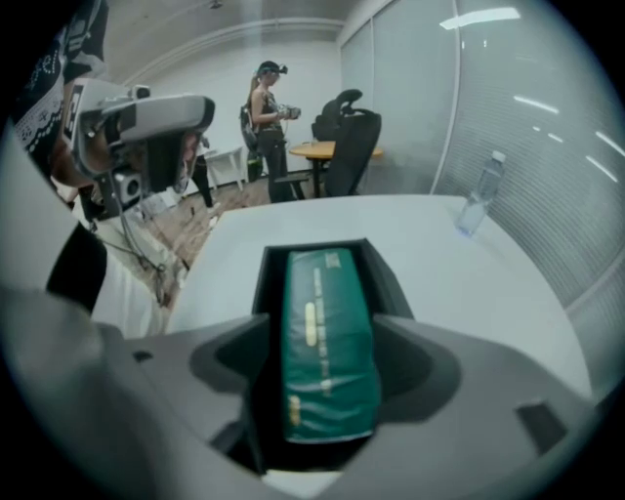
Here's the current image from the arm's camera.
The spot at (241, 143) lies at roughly 98.7 inches from the camera.
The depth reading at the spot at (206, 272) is 10.4 inches.
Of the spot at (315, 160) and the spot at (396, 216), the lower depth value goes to the spot at (396, 216).
